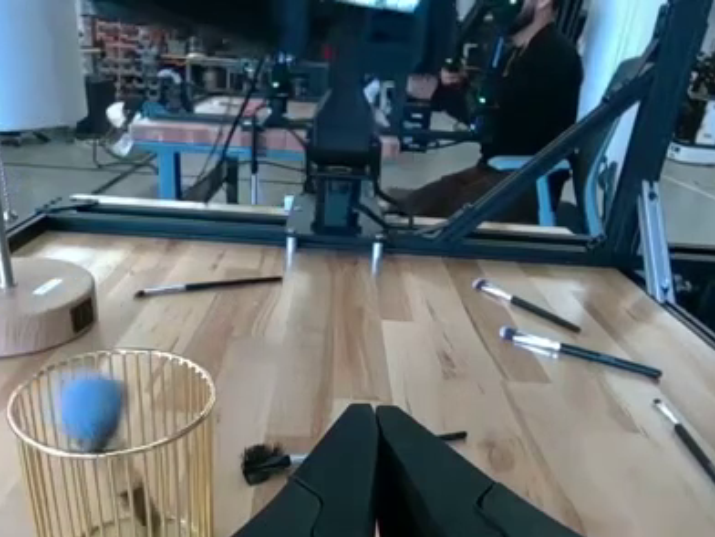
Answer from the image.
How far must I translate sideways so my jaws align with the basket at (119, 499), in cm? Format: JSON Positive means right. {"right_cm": -8.9}
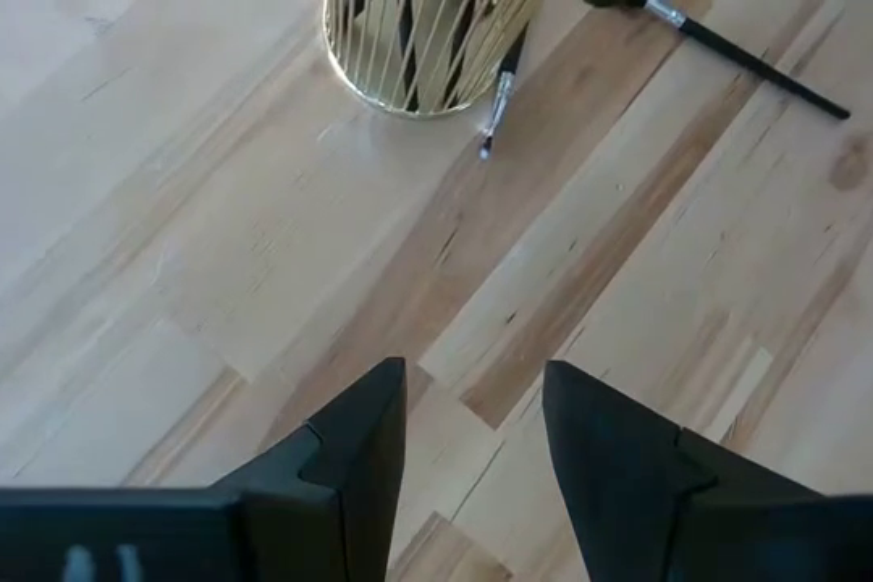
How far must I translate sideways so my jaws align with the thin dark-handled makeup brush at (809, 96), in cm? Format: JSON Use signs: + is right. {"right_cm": 17.6}
